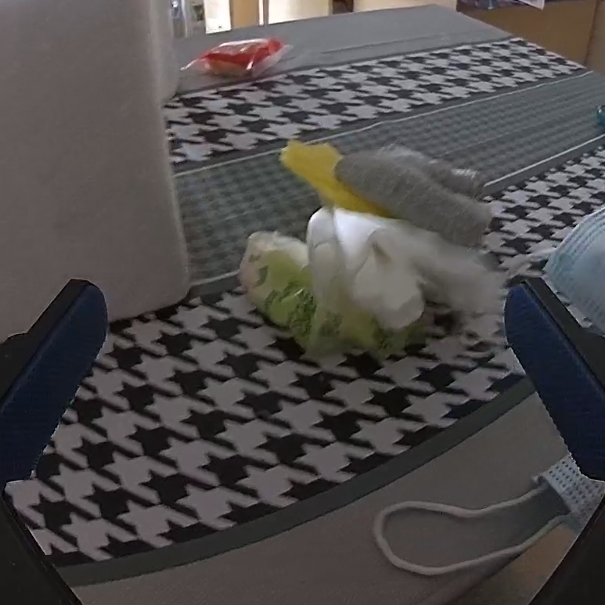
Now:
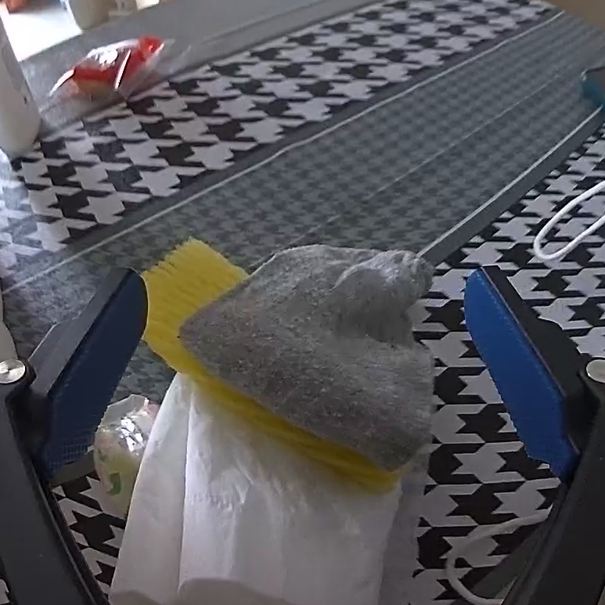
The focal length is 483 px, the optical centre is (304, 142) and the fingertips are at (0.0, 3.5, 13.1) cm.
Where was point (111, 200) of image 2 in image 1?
[246, 136]
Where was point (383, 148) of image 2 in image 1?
[448, 132]
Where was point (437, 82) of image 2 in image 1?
[490, 101]
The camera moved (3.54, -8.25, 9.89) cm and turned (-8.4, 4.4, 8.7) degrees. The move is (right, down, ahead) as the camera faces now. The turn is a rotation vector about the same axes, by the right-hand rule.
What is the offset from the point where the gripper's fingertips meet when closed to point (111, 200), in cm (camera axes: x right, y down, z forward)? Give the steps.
Same point in image 1: (246, 136)
Lens distortion: large, but it mostly cancels out here
With the camera's turn undone = (246, 136) rotated by (8.4, -4.4, -8.7) degrees = (201, 76)
Shift in y = 76 - 200 = -124 px
Pixels from centre = 76 - 142 = -66 px
Depth = (focal length * move down - pixels from centre * move ahead) / shift = (483 * (-8.25) - (-66) * 9.89) / (-124) = (-3984.75 - (-652.74)) / (-124) = -3332.01 / (-124) = 26.9 cm
Right of the camera: about -11.4 cm
Down from the camera: about 3.5 cm
Offset = (right, down, depth) - fingertips = (-11.4, 3.5, 26.9) - (0.0, 3.5, 13.1) = (-11.4, 0.0, 13.8) cm
Between the fingers? no
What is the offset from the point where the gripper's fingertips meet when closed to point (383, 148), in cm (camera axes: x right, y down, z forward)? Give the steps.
Same point in image 1: (448, 132)
Lens distortion: small
With the camera's turn undone = (448, 132) rotated by (8.4, -4.4, -8.7) degrees = (402, 43)
Shift in y = 43 - 148 = -105 px
Pixels from centre = 43 - 142 = -99 px
Depth = (focal length * move down - pixels from centre * move ahead) / shift = (483 * (-8.25) - (-99) * 9.89) / (-105) = (-3984.75 - (-979.11)) / (-105) = -3005.64 / (-105) = 28.6 cm
Right of the camera = (x - centre x) * depth / focal length = (383 - 304) * 28.6 / 483 = 4.7 cm
Down from the camera = (y - centre y) * depth / focal length = (148 - 142) * 28.6 / 483 = 0.4 cm
Offset = (right, down, depth) - fingertips = (4.7, 0.4, 28.6) - (0.0, 3.5, 13.1) = (4.7, -3.1, 15.5) cm
Between the fingers? no
